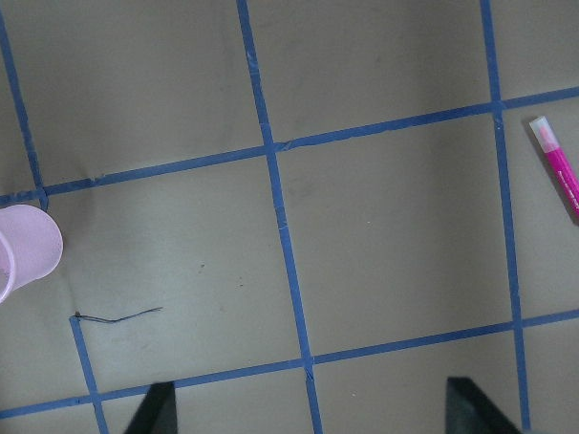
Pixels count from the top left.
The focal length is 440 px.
The pink pen at 542,129 lies roughly 42.3 centimetres from the fingertips.
